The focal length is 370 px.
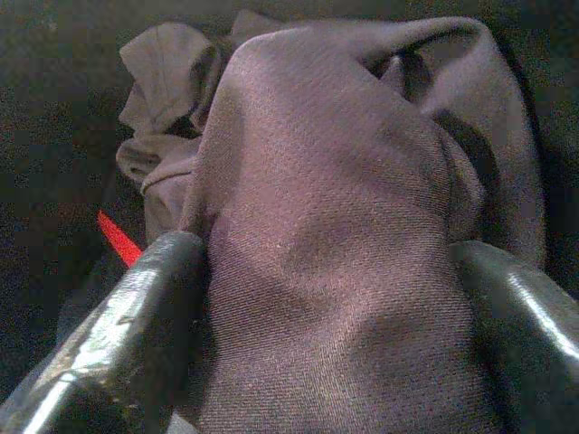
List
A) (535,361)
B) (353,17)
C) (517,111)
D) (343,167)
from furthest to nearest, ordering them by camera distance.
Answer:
1. (353,17)
2. (517,111)
3. (343,167)
4. (535,361)

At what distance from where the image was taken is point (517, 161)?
11.2 centimetres

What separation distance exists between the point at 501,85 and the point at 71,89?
7.90 inches

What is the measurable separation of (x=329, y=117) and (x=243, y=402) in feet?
0.222

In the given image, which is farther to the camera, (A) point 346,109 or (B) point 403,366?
(A) point 346,109

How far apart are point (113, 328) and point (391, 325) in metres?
0.050

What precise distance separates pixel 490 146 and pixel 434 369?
7.7 centimetres

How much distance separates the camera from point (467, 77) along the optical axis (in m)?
0.116

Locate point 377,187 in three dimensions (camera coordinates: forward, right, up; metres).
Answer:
(0.085, 0.019, 0.007)

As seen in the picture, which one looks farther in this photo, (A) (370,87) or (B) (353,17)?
(B) (353,17)

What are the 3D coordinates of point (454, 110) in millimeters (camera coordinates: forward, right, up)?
(117, 52, 34)

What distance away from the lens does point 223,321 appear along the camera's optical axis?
0.088 m

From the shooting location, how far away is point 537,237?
10.9 cm

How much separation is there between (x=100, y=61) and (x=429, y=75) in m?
0.166

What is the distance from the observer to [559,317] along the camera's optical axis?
0.063 metres

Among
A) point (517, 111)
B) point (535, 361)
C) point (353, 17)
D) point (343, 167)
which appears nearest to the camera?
point (535, 361)

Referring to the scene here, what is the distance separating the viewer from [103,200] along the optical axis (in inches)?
9.51

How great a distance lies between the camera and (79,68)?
19.0cm

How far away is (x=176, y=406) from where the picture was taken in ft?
0.252

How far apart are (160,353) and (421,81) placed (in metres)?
0.112

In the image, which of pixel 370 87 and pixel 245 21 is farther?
pixel 245 21

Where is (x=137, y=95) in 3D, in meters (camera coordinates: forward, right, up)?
(0.210, -0.089, 0.069)

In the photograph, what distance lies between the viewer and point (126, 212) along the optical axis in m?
0.236
